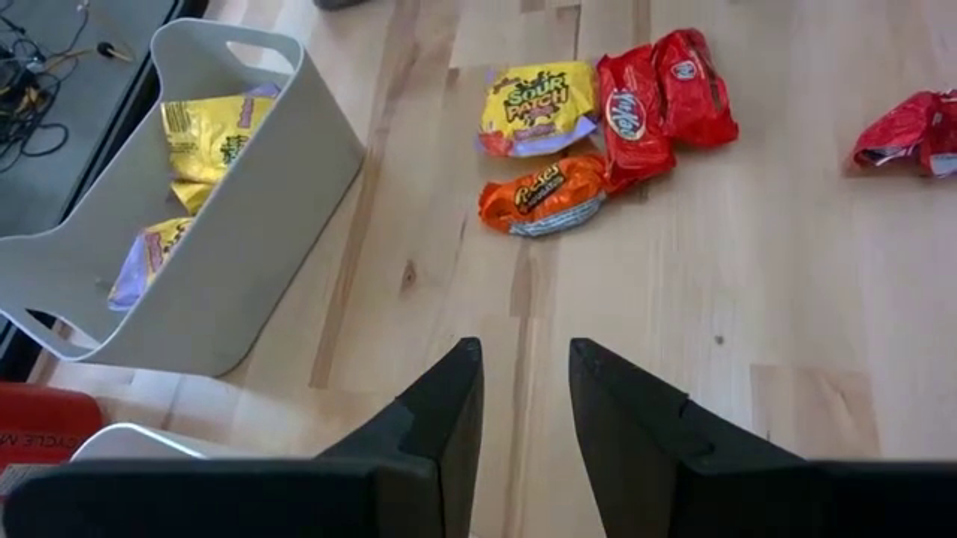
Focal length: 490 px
Would you be wrong to say the red candy at (636, 141) is in neither the centre nor the left of the picture?
A. no
B. yes
A
Turn the image a quarter turn counterclockwise. Which of the orange candy wrapper or the yellow packet at (540, 112) would then be further left?
A. the orange candy wrapper
B. the yellow packet
B
If a perception system reported the red candy at (636, 141)'s side relative to the gripper in the camera view without error, which side would it report, right or left?
A. right
B. left
A
Of right or left, which half of the picture contains the part of the white bin at (187, 331)?
A. left
B. right
A
